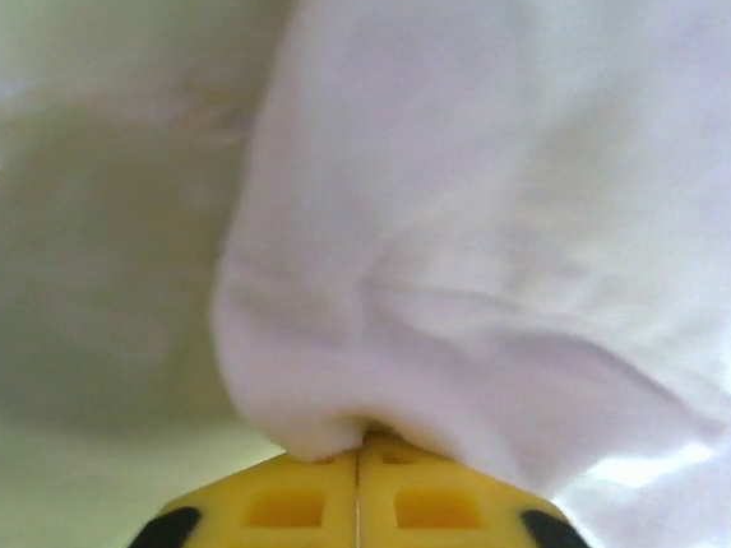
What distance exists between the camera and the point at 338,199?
84 mm

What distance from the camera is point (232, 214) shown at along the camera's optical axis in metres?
0.080

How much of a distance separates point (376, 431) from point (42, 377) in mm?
57

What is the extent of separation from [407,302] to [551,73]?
1.91 inches

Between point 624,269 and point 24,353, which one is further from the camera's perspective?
point 624,269

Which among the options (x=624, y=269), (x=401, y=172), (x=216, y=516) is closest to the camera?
(x=216, y=516)

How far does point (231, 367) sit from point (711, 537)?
16.8 cm

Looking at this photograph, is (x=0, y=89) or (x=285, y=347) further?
(x=285, y=347)

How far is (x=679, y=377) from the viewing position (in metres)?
0.131

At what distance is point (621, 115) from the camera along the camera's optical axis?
9.8 centimetres

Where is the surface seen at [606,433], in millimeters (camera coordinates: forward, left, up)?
(129, -61, -41)

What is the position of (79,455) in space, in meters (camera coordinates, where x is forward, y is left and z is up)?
(0.089, 0.052, -0.033)

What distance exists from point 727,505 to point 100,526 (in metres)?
0.179

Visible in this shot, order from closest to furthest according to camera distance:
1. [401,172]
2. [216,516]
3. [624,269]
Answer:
[216,516]
[401,172]
[624,269]

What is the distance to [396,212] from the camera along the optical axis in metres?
0.089

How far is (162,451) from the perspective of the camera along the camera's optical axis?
3.71 inches

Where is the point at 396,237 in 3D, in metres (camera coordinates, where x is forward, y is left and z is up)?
(0.091, -0.005, 0.007)

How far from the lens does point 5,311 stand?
0.075m

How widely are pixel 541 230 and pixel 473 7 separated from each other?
0.145ft

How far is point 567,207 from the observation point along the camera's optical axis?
0.102 meters

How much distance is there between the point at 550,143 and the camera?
0.095m

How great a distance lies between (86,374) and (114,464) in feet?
0.068
